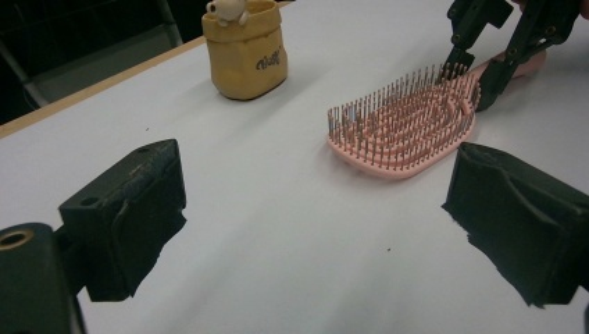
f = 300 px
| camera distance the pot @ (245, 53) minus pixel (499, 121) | 4.5cm |
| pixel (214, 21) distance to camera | 26.6cm |
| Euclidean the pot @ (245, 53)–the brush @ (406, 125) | 16.0cm |
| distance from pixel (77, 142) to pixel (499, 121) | 38.0cm |
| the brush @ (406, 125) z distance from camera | 22.9cm |
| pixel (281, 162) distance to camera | 23.2cm |
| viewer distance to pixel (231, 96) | 31.2cm |
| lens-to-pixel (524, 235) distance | 6.8cm |
